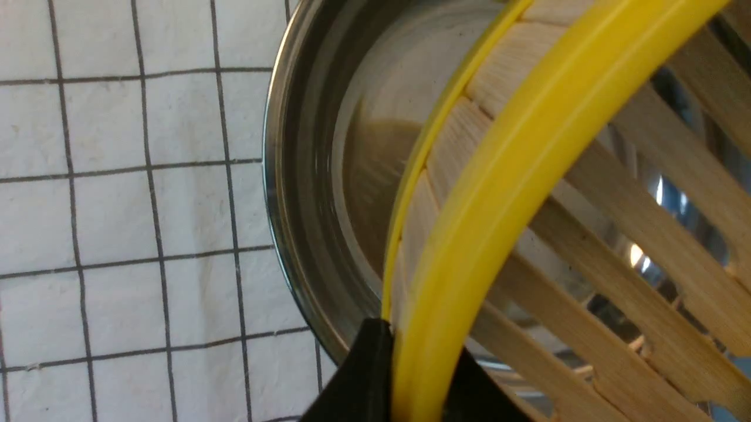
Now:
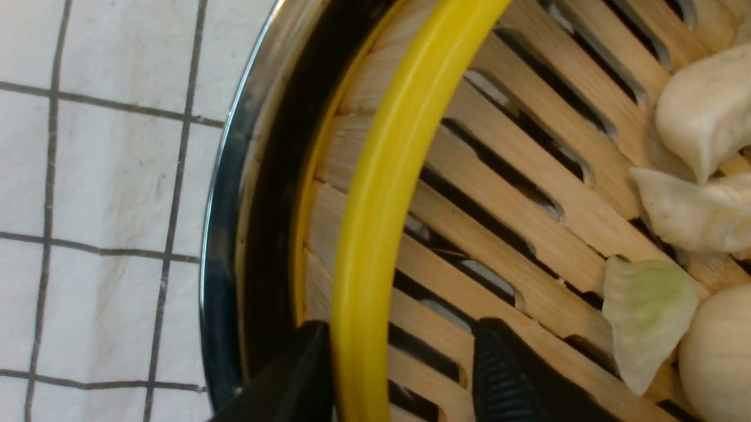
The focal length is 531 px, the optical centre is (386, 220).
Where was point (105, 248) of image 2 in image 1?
[198, 253]
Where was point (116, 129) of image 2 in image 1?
[188, 179]
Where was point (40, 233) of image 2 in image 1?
[156, 255]
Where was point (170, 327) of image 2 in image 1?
[248, 296]
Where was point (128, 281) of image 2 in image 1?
[215, 272]
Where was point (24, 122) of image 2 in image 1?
[134, 189]
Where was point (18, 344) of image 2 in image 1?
[156, 329]
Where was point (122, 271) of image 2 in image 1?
[210, 266]
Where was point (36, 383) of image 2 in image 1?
[173, 353]
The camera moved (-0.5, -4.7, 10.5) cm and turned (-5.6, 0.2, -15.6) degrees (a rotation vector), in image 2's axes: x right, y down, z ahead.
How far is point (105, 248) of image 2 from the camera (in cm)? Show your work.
Match in image 1: (198, 253)
Lens distortion: small
Without the rotation = (198, 253) rotated by (5.6, -0.2, 15.6) degrees = (200, 149)
Disparity in y = 149 - 248 = -99 px
Pixels from centre = 149 - 220 = -71 px
Depth = (focal length * move down - pixels from centre * move ahead) / disparity = (531 * (-4.7) - (-71) * 10.5) / (-99) = (-2495.7 - (-745.5)) / (-99) = -1750.2 / (-99) = 17.7 cm
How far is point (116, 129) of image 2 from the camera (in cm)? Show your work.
Match in image 1: (188, 179)
Lens distortion: small
Without the rotation = (188, 179) rotated by (5.6, -0.2, 15.6) degrees = (208, 73)
Disparity in x = 208 - 116 = 92 px
Pixels from centre = 208 - 386 = -178 px
Depth = (focal length * move right - pixels from centre * move ahead) / disparity = (531 * (-0.5) - (-178) * 10.5) / 92 = (-265.5 - (-1869)) / 92 = 1603.5 / 92 = 17.4 cm
